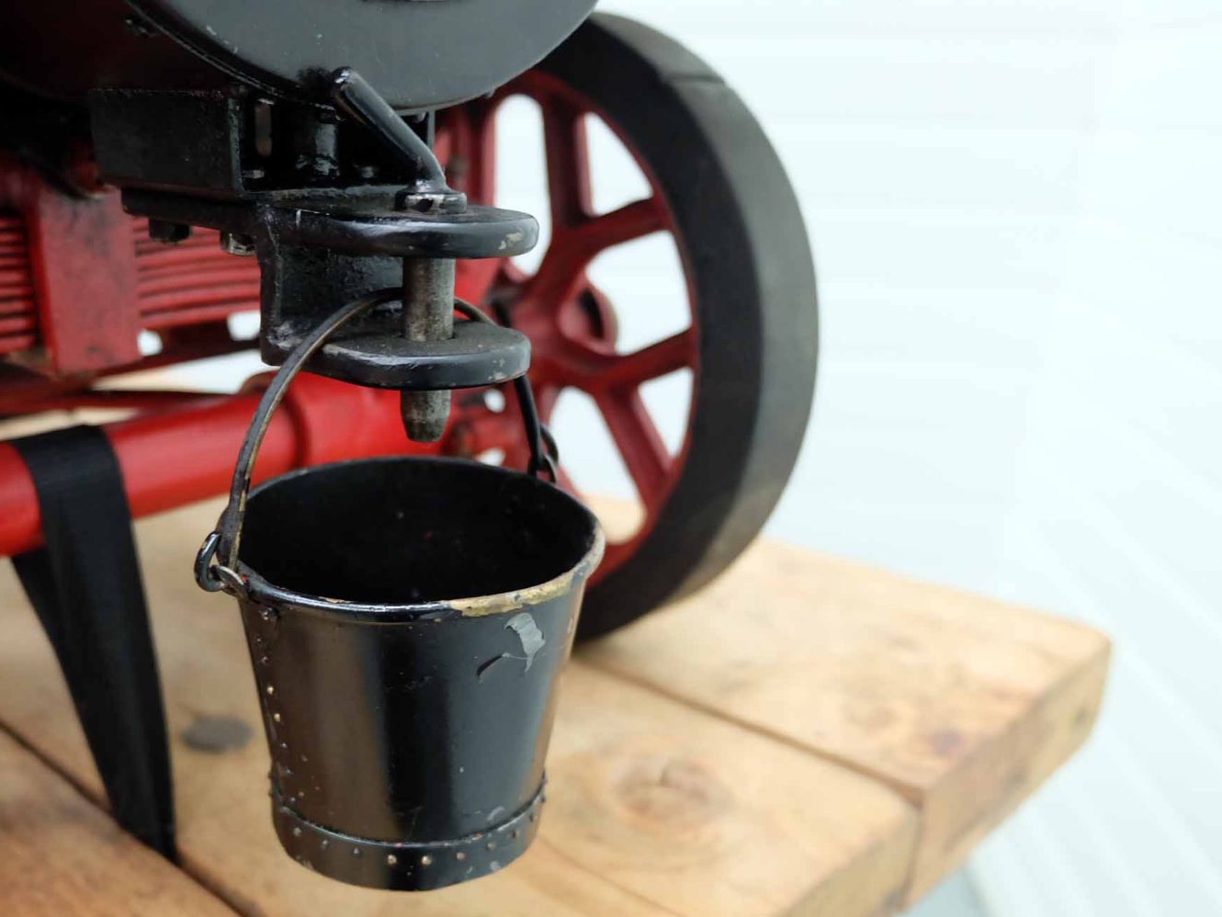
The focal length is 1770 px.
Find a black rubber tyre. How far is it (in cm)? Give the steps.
Pixel: (724, 291)
Endpoints: (676, 43), (724, 566)
Size in pixels = √((724 - 676)² + (566 - 43)²) = 525 px
Physical size ≈ 17.5 cm
Depth = focal length × physical size / size in pixels = 1770 × 17.5 / 525 = 59.0 cm
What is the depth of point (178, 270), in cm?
58.6
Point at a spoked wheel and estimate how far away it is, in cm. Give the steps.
Pixel: (720, 286)
Endpoints: (609, 16), (694, 588)
Size in pixels = √((694 - 609)² + (588 - 16)²) = 578 px
Physical size ≈ 19.7 cm
Depth = focal length × physical size / size in pixels = 1770 × 19.7 / 578 = 60.3 cm
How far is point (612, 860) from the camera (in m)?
0.55
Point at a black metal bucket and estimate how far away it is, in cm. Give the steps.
Pixel: (403, 651)
Endpoints: (302, 349), (419, 889)
Size in pixels = √((419 - 302)² + (889 - 349)²) = 553 px
Physical size ≈ 14.0 cm
Depth = focal length × physical size / size in pixels = 1770 × 14.0 / 553 = 44.8 cm
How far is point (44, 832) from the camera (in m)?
0.56
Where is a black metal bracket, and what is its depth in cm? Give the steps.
Pixel: (327, 224)
Endpoints: (101, 90), (528, 362)
Size in pixels = √((528 - 101)² + (362 - 90)²) = 506 px
Physical size ≈ 12.3 cm
Depth = focal length × physical size / size in pixels = 1770 × 12.3 / 506 = 43.0 cm
